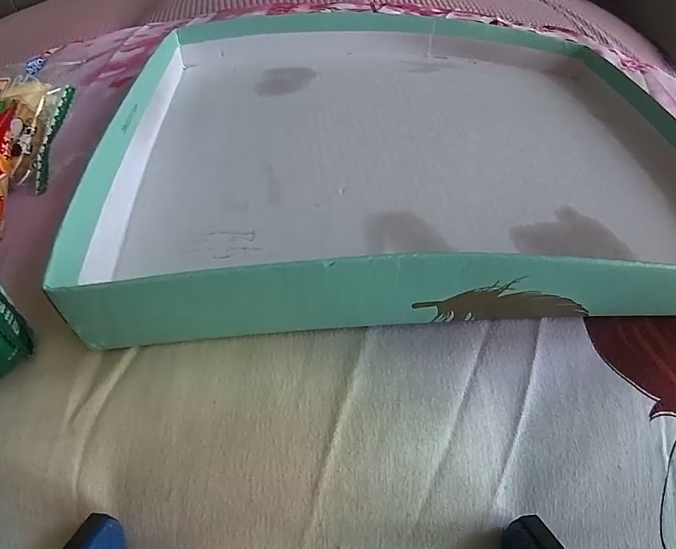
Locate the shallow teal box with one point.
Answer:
[301, 301]
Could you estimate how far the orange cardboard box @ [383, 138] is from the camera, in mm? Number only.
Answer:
No orange cardboard box in view.
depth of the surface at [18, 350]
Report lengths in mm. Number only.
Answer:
119
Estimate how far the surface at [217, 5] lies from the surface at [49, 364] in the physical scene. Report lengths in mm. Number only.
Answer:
453
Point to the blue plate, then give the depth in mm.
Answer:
Not in view.
